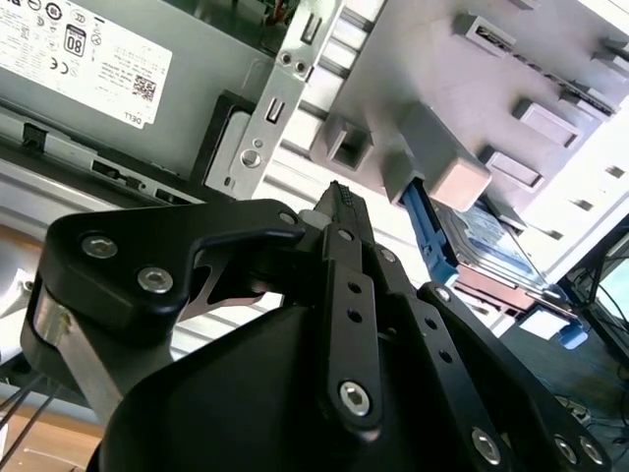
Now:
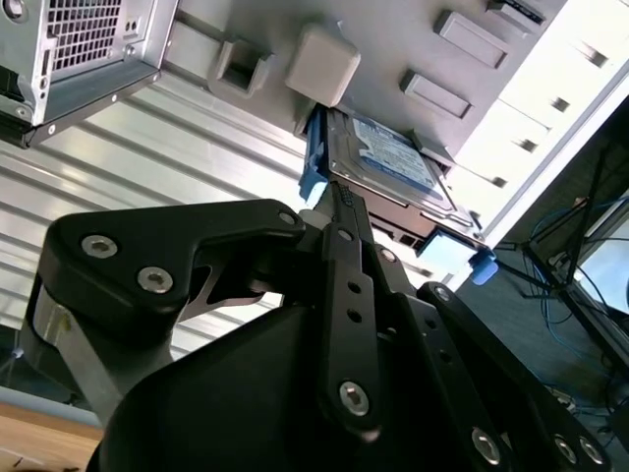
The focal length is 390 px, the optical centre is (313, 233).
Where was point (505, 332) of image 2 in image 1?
[523, 345]
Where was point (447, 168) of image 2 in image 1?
[520, 231]
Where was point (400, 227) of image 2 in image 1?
[506, 302]
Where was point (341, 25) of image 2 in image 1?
[433, 109]
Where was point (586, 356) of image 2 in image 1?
[602, 368]
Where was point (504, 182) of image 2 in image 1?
[560, 235]
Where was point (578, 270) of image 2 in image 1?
[600, 289]
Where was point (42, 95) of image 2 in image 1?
hidden
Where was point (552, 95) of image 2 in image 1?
[610, 164]
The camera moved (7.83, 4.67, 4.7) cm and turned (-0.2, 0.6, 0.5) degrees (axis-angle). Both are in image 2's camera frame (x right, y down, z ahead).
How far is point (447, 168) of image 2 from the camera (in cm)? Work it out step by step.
Same point in image 1: (520, 231)
Lens distortion: small
With the camera's turn undone = (520, 231) rotated by (0.2, -0.6, -0.5) degrees = (515, 228)
Shift in x = 515 - 447 = 68 px
Pixels from centre = 515 - 313 = 202 px
Depth = (focal length * move right - pixels from centre * move ahead) / shift = (390 * 7.83 - 202 * 4.7) / 68 = (3053.7 - 949.4) / 68 = 2104.3 / 68 = 30.9 cm
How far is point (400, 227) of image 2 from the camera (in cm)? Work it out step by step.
Same point in image 1: (506, 302)
Lens distortion: small
With the camera's turn undone = (506, 302) rotated by (0.2, -0.6, -0.5) degrees = (501, 299)
Shift in x = 501 - 400 = 101 px
Pixels from centre = 501 - 313 = 188 px
Depth = (focal length * move right - pixels from centre * move ahead) / shift = (390 * 7.83 - 188 * 4.7) / 101 = (3053.7 - 883.6) / 101 = 2170.1 / 101 = 21.5 cm
